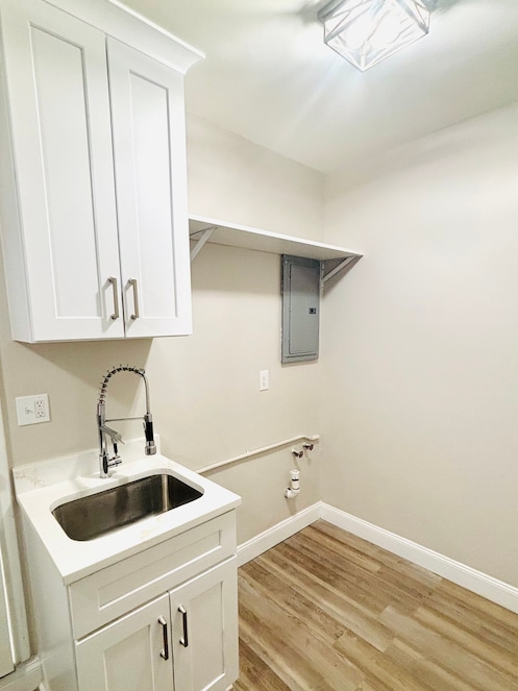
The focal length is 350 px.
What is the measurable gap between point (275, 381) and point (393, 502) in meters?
1.11

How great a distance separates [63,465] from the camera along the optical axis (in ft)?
4.43

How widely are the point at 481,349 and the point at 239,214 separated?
1.50 metres

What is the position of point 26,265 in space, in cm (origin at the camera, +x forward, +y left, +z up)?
(105, 71, 24)

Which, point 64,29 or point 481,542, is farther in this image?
point 481,542

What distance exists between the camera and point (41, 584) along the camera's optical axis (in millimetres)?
1124

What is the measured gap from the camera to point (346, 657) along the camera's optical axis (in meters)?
1.51

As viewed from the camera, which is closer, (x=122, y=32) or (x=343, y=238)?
(x=122, y=32)

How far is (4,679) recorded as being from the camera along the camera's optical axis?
122 centimetres

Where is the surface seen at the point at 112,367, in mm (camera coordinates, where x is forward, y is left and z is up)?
(1511, 659, -106)

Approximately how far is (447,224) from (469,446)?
4.04 feet

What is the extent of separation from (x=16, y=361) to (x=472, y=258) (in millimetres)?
2228

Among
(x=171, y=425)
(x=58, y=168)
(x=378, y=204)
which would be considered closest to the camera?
(x=58, y=168)

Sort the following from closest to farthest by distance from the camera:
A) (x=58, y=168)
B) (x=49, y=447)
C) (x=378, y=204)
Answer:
(x=58, y=168)
(x=49, y=447)
(x=378, y=204)

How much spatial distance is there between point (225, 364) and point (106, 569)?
1245mm

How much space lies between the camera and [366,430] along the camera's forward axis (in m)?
2.43

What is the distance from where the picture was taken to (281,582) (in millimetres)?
1963

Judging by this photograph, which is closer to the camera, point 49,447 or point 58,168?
point 58,168

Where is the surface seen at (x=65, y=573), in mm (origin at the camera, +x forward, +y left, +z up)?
(822, 509, -600)

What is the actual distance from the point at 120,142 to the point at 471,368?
1.97 metres

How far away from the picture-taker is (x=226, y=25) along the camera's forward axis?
1.34 m

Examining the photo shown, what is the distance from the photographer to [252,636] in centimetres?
158

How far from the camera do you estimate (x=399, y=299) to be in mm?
2269
